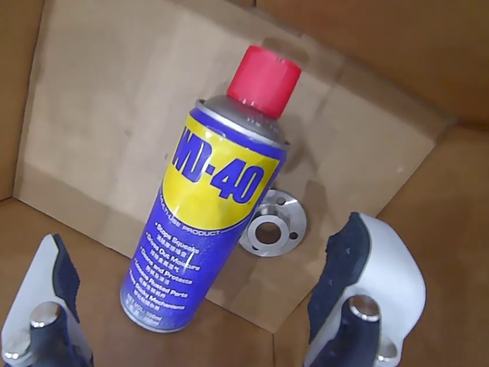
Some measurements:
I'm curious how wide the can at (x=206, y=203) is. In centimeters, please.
About 5.9 cm, judging by the image.

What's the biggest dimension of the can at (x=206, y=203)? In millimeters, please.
Approximately 195 mm.

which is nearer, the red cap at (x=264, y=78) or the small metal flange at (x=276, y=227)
The red cap is nearer the lens.

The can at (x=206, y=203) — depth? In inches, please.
Depth: 6.1 in.

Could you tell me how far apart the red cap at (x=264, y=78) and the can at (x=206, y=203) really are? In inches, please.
Roughly 2.9 in in a straight line.

